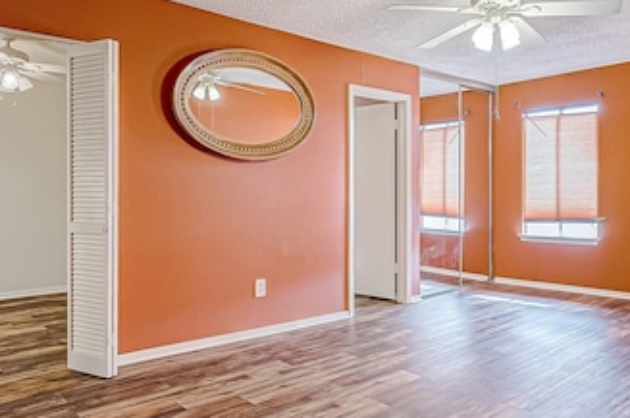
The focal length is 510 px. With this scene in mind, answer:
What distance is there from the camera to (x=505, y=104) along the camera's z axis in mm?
6513

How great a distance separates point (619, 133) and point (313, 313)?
12.8ft

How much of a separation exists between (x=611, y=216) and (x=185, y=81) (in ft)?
15.5

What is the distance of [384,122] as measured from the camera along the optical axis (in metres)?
5.48

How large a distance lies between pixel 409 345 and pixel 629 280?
3.13m

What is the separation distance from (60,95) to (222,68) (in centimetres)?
297

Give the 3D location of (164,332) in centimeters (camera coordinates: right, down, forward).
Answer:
(-106, 87, 374)

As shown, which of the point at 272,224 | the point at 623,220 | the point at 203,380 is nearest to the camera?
the point at 203,380

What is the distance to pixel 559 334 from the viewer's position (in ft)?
13.8

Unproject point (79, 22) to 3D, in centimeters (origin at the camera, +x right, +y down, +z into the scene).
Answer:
(-152, -123, 337)

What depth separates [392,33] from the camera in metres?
4.40

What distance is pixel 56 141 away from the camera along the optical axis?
5.96 metres

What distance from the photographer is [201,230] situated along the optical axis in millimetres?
3931

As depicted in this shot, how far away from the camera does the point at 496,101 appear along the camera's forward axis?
6.61 m

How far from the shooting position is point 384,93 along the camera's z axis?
5175 millimetres

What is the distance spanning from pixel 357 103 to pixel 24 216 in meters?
3.90

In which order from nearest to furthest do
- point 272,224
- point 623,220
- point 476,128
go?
point 272,224 → point 623,220 → point 476,128

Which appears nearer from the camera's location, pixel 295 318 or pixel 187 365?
pixel 187 365

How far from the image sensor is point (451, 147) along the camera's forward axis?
699 centimetres

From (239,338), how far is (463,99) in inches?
179

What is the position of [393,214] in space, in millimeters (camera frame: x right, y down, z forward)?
(855, 48, 5450)

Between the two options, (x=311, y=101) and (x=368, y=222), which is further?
(x=368, y=222)

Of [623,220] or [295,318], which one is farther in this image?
[623,220]
